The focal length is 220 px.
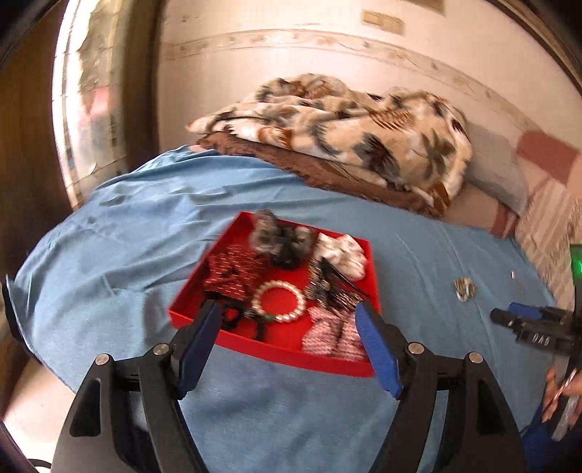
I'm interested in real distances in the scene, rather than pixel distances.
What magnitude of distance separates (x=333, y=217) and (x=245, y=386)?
0.39m

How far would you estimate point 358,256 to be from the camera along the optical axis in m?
0.34

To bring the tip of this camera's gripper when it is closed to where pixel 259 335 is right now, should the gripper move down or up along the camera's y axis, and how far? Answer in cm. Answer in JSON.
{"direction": "down", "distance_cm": 6.7}

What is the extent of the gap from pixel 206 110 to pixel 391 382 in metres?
1.19

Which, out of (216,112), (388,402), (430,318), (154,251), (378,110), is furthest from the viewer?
(216,112)

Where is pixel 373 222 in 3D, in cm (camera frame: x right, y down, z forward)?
(20.0, -4.9, 50.3)

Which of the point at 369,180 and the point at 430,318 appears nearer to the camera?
the point at 430,318

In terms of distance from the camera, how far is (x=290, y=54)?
0.69 meters

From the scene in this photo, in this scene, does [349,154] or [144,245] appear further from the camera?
[349,154]

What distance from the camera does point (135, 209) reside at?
1.314 ft

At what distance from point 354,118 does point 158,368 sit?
2.325ft

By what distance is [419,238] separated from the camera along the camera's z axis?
479 mm

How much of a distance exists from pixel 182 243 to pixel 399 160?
1.837ft

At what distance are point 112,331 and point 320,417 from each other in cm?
25.6

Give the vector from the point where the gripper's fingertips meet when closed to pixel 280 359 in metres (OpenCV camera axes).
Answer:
(-0.008, 0.085, 0.078)

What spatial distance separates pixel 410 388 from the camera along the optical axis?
0.169ft

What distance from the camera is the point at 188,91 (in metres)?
0.86

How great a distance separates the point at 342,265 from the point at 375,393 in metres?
0.19

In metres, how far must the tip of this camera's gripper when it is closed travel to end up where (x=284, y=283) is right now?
0.17

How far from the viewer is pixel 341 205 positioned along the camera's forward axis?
0.55m

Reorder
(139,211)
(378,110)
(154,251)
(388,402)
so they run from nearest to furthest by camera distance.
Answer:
(388,402) → (154,251) → (139,211) → (378,110)

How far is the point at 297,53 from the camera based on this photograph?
2.244 ft

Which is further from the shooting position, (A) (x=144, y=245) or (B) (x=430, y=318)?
(A) (x=144, y=245)

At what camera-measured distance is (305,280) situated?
0.32 meters

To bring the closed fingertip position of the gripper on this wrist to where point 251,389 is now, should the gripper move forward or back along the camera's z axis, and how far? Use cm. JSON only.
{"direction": "forward", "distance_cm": 5.5}

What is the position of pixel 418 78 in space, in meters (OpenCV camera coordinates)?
(0.529, -0.678, 0.609)

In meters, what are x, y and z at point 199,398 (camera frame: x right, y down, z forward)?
(-0.086, 0.149, 0.163)
